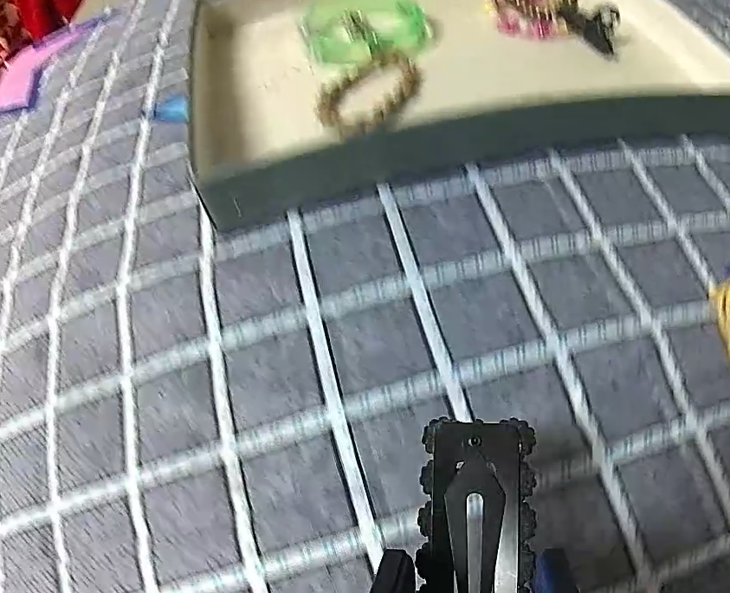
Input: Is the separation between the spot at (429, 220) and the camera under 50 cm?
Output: Yes.
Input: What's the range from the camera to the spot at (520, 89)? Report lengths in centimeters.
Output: 25.8 cm.
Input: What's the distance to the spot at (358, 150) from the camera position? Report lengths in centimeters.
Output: 20.6 cm.
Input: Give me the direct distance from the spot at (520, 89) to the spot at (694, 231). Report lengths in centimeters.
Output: 11.6 cm.
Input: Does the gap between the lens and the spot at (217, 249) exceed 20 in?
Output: No.
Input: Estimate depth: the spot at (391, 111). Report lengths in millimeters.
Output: 253 mm.
